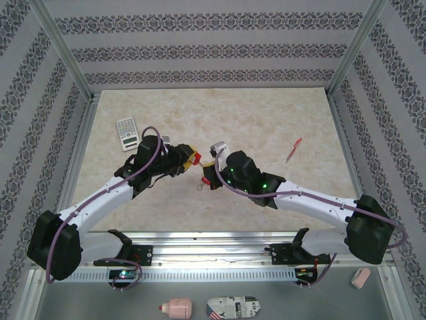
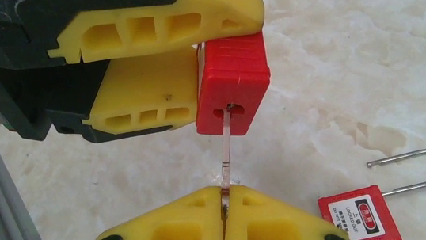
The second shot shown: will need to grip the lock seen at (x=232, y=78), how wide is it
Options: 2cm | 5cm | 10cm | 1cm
2cm

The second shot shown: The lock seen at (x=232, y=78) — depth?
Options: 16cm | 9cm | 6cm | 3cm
9cm

